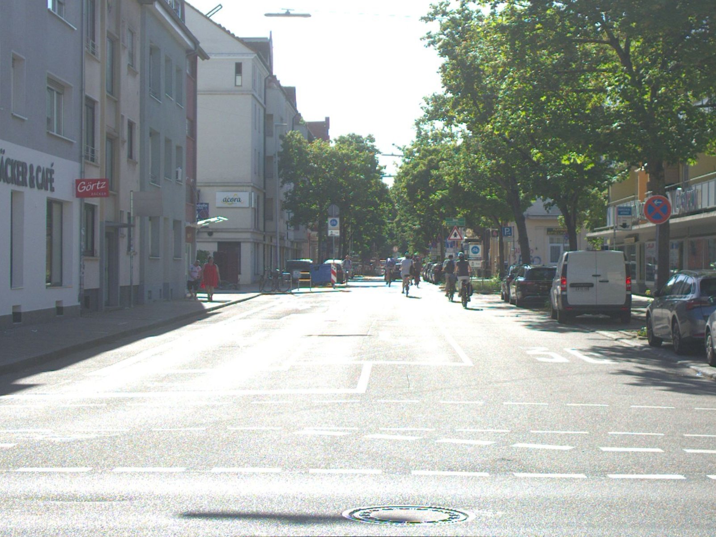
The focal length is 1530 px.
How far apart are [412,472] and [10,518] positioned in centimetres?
328

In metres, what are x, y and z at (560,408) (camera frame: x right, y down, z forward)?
(2.21, 1.52, 16.70)

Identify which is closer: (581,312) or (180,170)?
(581,312)

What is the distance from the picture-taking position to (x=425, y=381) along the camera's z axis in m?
20.2

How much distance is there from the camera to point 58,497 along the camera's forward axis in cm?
972

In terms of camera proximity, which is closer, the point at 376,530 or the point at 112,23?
the point at 376,530

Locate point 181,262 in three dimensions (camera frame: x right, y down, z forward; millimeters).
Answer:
(-6346, -224, 55164)

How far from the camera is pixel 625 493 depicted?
10.1 meters

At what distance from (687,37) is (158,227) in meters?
23.8

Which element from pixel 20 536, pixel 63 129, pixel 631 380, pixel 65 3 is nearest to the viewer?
pixel 20 536

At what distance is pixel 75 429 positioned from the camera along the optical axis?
1467cm

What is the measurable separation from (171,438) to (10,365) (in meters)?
10.0

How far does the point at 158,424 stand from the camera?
1492 centimetres

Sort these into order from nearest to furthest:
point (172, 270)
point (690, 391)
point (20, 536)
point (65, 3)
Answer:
point (20, 536) < point (690, 391) < point (65, 3) < point (172, 270)

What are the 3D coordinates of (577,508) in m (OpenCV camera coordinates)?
(1.37, 1.48, 9.56)

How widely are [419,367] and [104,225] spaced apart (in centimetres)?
2140

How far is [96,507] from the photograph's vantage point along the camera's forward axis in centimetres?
946

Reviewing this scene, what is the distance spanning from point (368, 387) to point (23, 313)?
1489 centimetres

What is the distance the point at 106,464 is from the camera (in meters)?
11.5

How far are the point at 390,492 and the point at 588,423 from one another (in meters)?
5.34

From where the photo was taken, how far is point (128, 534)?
8.49 m

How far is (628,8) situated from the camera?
94.2 feet
